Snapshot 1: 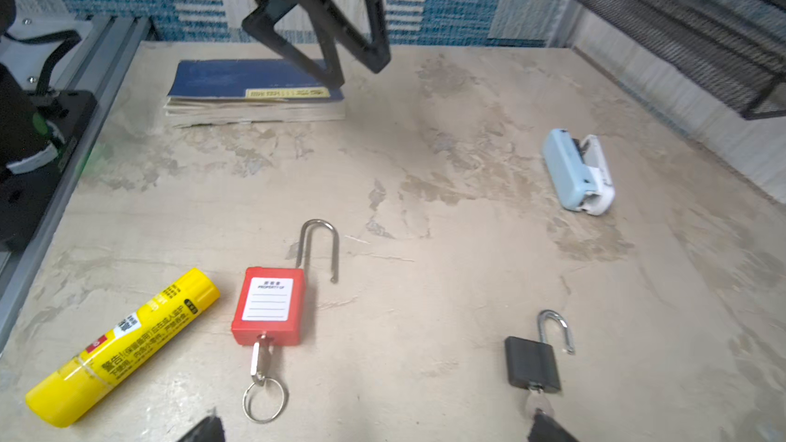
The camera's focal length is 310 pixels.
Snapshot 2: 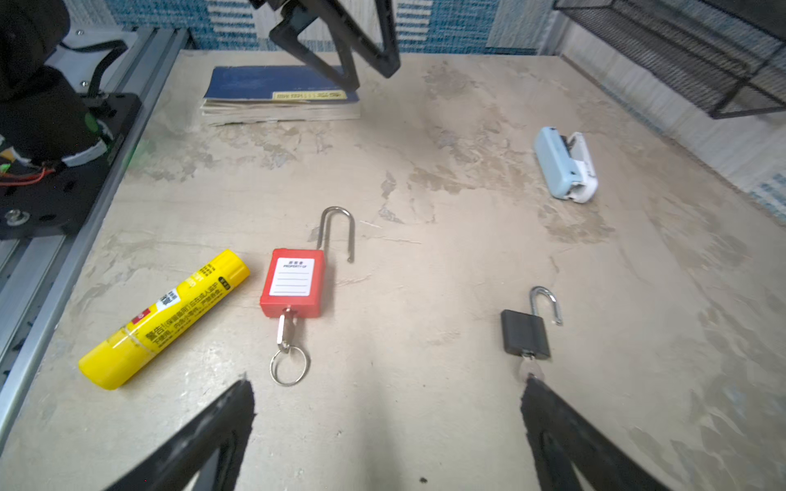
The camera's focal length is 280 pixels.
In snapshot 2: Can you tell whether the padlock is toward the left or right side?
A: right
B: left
A
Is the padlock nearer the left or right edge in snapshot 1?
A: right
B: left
A
